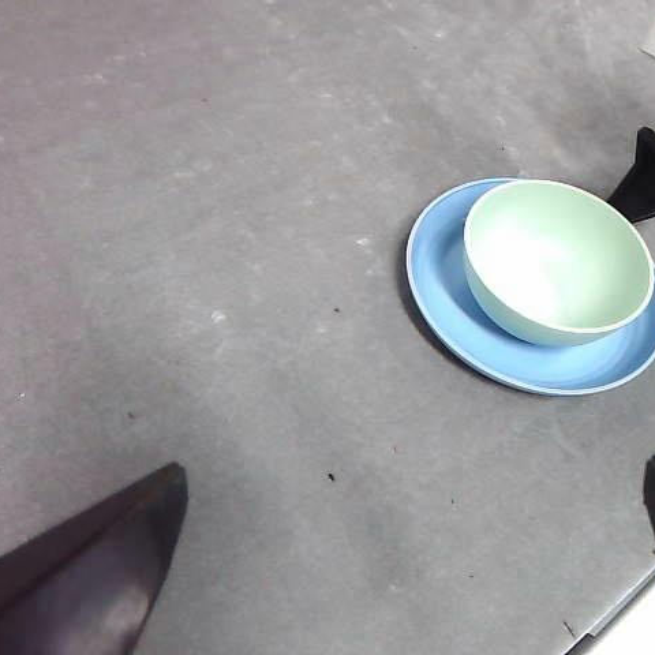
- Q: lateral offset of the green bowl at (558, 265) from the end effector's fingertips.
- right by 11.0 centimeters
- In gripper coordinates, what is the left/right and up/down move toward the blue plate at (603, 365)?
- right by 13.1 centimeters; down by 10.9 centimeters
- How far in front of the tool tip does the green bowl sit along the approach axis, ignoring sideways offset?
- 37.4 centimeters
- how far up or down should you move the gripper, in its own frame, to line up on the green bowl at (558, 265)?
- down by 5.5 centimeters
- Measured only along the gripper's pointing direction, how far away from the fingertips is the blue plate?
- 30.1 centimeters
